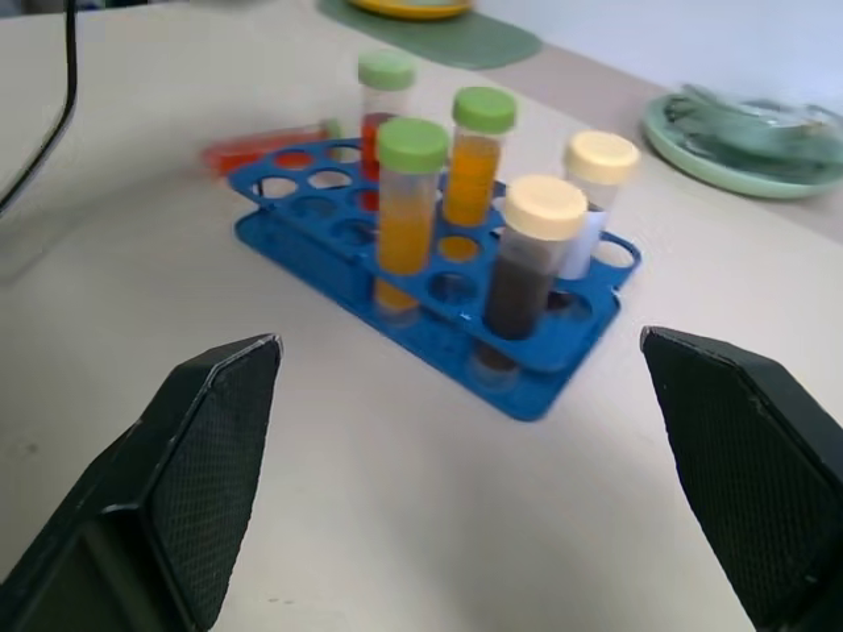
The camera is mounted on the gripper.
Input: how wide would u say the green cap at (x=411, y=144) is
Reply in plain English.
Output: The breadth of the green cap at (x=411, y=144) is about 3.2 centimetres.
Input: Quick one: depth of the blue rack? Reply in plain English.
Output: The estimated depth of the blue rack from the camera is 29.9 centimetres.
